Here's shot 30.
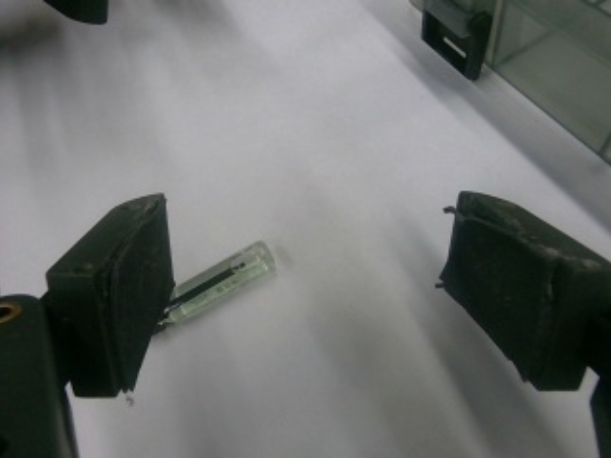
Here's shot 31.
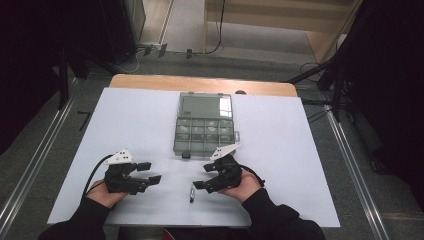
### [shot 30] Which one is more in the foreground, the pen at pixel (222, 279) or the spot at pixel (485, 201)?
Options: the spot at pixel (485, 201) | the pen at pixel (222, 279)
the spot at pixel (485, 201)

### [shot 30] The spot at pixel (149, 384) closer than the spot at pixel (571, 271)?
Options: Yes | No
No

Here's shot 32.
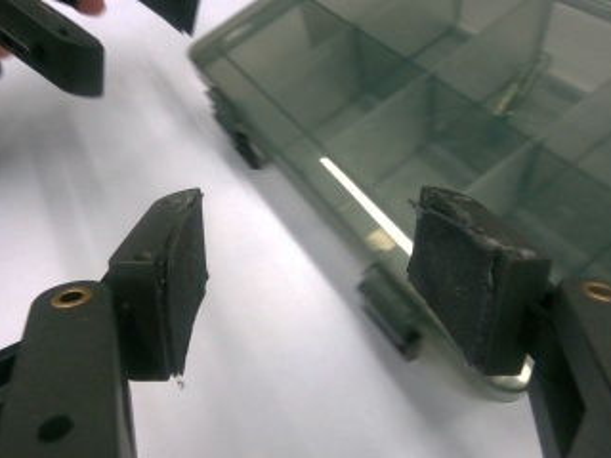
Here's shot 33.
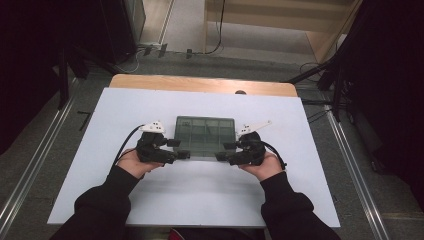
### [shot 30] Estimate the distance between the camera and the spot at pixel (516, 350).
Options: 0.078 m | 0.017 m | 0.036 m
0.078 m

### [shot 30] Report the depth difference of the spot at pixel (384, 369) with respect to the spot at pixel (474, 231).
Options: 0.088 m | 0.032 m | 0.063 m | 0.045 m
0.032 m

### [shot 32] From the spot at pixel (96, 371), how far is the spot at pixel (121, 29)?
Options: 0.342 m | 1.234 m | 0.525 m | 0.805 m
0.342 m

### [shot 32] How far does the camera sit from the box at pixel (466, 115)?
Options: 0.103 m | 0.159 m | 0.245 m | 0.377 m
0.159 m

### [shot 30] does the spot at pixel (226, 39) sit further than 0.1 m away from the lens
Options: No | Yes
Yes

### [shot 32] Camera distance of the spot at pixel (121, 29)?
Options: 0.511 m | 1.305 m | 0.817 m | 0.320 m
0.320 m

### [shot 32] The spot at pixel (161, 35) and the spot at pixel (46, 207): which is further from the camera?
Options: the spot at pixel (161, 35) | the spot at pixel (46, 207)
the spot at pixel (161, 35)

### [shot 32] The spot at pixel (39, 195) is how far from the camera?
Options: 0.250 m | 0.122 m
0.250 m

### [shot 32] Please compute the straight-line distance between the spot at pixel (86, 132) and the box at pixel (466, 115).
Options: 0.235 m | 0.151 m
0.235 m

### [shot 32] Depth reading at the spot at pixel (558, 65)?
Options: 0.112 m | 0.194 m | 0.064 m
0.194 m

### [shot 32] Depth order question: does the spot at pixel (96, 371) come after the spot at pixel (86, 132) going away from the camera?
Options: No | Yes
No

